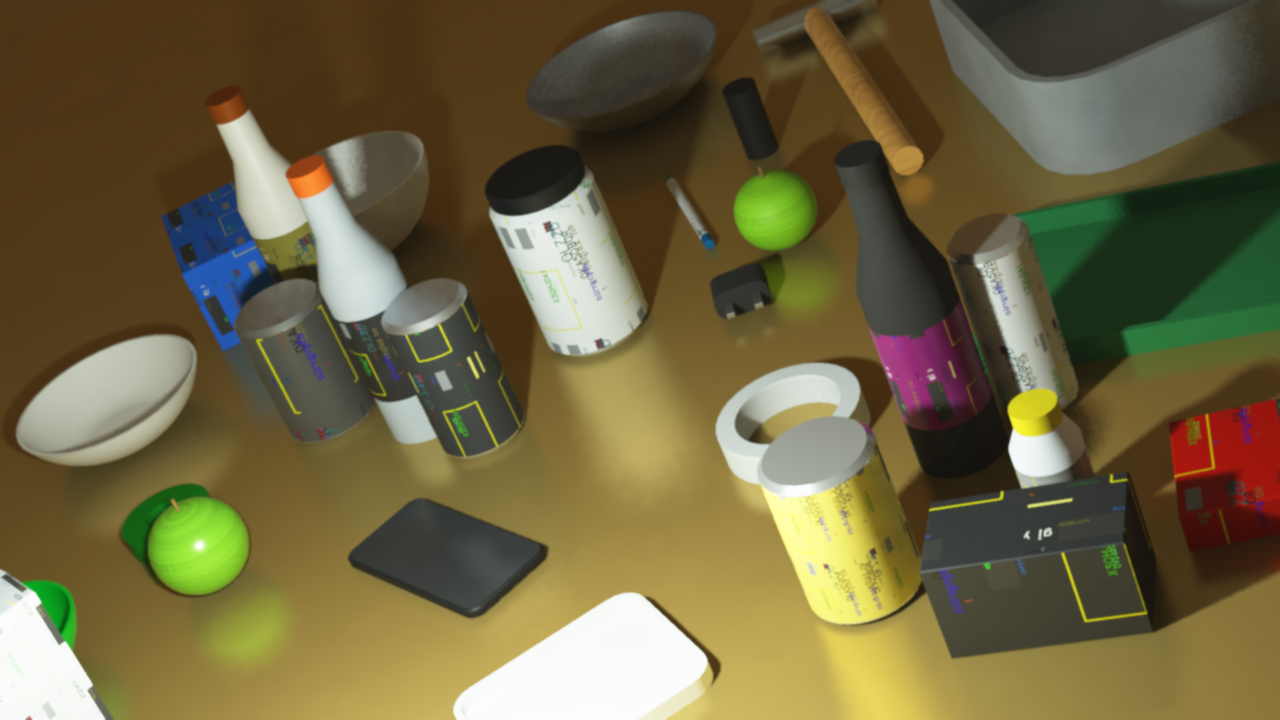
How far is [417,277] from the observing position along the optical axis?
2078mm

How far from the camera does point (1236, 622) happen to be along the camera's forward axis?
138.6cm

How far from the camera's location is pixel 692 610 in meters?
1.57

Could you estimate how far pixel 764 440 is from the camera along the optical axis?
1698mm

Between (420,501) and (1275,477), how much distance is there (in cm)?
62.9

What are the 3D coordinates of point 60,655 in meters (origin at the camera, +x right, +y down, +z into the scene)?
(-0.362, 0.185, 1.543)

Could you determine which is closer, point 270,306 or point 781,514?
point 781,514

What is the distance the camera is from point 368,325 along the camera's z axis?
1.80 m

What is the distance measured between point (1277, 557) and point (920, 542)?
0.23m

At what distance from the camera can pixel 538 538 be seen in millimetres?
1697

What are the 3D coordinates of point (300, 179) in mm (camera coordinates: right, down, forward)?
(-241, -128, 1752)

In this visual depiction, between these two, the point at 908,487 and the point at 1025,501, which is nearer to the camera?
the point at 1025,501

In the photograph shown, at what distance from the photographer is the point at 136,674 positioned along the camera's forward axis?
1735 millimetres

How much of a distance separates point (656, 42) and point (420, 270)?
0.33m

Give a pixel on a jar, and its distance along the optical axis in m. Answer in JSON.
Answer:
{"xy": [565, 250], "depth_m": 1.818}

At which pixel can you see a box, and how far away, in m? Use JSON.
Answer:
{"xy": [1040, 566], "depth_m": 1.390}

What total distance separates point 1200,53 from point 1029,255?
0.33 meters

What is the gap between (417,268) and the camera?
2091 mm

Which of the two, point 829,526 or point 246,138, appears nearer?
point 829,526
